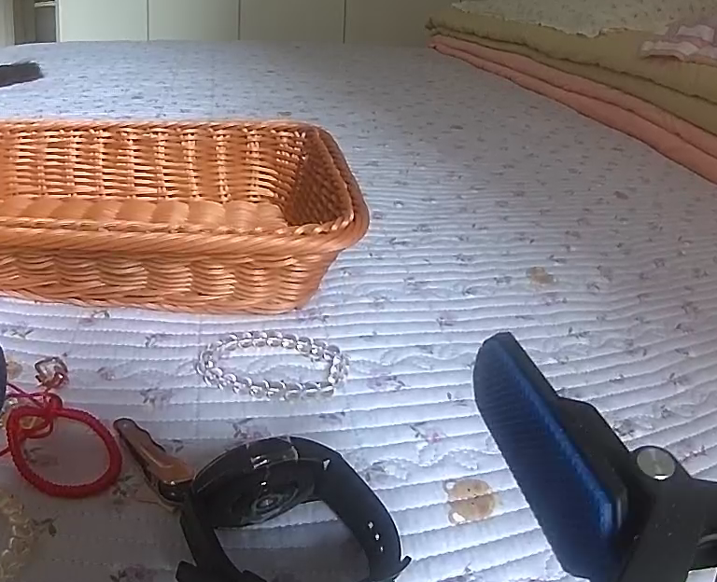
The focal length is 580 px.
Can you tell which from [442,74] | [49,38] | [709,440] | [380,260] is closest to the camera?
[709,440]

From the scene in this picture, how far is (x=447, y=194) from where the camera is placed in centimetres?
50.7

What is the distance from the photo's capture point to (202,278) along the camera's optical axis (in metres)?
0.284

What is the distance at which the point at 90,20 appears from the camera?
184.1cm

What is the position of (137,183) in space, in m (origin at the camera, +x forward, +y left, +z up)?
(0.404, 0.165, 0.079)

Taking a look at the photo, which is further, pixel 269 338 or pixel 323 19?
pixel 323 19

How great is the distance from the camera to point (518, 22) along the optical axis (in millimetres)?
1140

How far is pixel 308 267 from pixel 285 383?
0.195 ft

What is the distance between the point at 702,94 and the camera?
0.642 metres

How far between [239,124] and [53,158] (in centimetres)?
14.7

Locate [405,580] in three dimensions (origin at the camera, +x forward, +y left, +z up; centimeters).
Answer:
(18.0, -2.0, -10.0)

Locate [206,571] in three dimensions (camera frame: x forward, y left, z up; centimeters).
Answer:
(14.8, 3.9, -8.3)

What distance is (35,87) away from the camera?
2.499ft

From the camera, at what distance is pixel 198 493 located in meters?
0.165

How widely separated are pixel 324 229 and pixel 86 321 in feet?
0.447

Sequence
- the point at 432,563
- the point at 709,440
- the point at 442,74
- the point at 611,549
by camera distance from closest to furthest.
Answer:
the point at 611,549
the point at 432,563
the point at 709,440
the point at 442,74

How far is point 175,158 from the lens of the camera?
1.330 ft

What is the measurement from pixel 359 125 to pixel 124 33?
168.3 cm

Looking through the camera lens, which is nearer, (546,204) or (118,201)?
(118,201)

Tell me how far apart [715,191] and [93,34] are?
83.12 inches

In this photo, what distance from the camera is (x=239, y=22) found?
1.983 meters

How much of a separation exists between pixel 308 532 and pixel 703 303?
32.6cm

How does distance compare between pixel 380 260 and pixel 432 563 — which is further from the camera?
pixel 380 260
